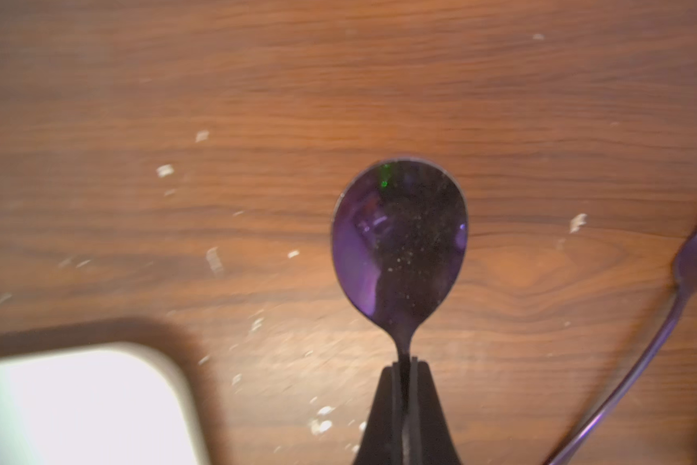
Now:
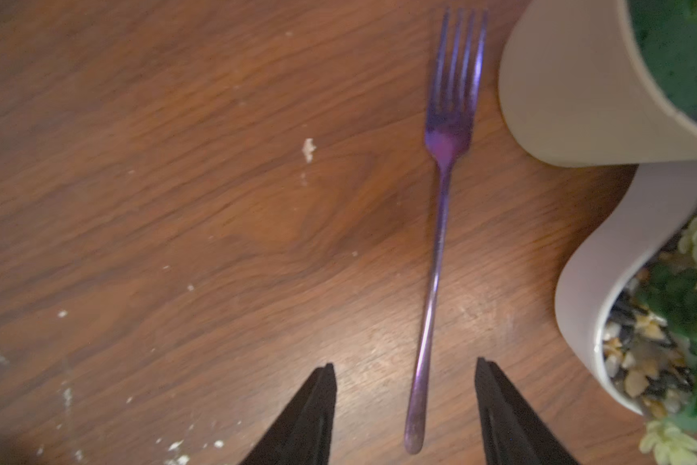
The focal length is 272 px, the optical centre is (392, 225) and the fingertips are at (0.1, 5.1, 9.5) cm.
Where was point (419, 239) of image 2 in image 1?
[623, 337]
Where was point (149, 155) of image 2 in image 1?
[446, 161]
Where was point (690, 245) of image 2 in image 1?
out of view
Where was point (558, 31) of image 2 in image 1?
out of view
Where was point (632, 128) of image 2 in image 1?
out of view
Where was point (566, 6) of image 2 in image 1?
out of view
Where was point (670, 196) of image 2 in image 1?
out of view
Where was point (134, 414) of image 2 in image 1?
[305, 366]
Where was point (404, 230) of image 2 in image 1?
[616, 324]
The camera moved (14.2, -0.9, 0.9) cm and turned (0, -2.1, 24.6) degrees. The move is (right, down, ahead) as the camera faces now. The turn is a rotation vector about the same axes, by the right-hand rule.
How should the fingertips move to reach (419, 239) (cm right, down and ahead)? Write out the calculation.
In image 1: (623, 337)
Lens distortion: small
Corrected for the turn = (623, 337) rotated by (0, 2.1, -24.6) degrees = (668, 229)
Disparity in x = 668 - 419 = 249 px
Pixels from centre = 668 - 392 = 276 px
Depth = (focal length × move right - pixels from centre × move ahead) / disparity = (272 × 14.2 - 276 × 0.9) / 249 = (3862.4 - 248.4) / 249 = 3614 / 249 = 14.5 cm
Right of the camera = (x - centre x) × depth / focal length = (419 - 392) × 14.5 / 272 = 1.4 cm
Down from the camera = (y - centre y) × depth / focal length = (239 - 225) × 14.5 / 272 = 0.7 cm
From the fingertips = (right, down, depth) - fingertips = (1.4, 0.7, 14.5) - (0.1, 5.1, 9.5) = (1.3, -4.4, 5.0) cm
Would closing now pinch that exact spot? no
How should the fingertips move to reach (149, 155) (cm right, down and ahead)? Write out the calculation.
In image 1: (446, 161)
Lens distortion: small
Corrected for the turn = (446, 161) rotated by (0, 2.1, -24.6) degrees = (424, 142)
Disparity in x = 424 - 149 = 275 px
Pixels from centre = 424 - 392 = 32 px
Depth = (focal length × move right - pixels from centre × move ahead) / disparity = (272 × 14.2 - 32 × 0.9) / 275 = (3862.4 - 28.8) / 275 = 3833.6 / 275 = 13.9 cm
Right of the camera ≈ -12.5 cm
Down from the camera ≈ -3.4 cm
From the fingertips = (right, down, depth) - fingertips = (-12.5, -3.4, 13.9) - (0.1, 5.1, 9.5) = (-12.6, -8.5, 4.4) cm
Would closing now pinch that exact spot? no
